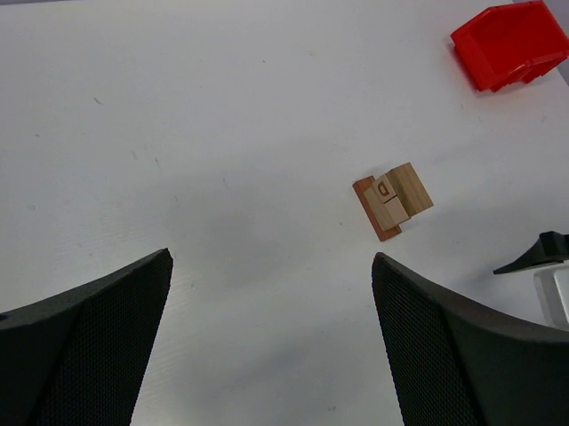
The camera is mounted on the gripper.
Distance of the block at pixel x=415, y=200 from the gripper fingertips, in centimeters? Roughly is fine. Answer in a sentence.
Answer:
Measured at the fingertips, my distance to the block at pixel x=415, y=200 is 30 cm.
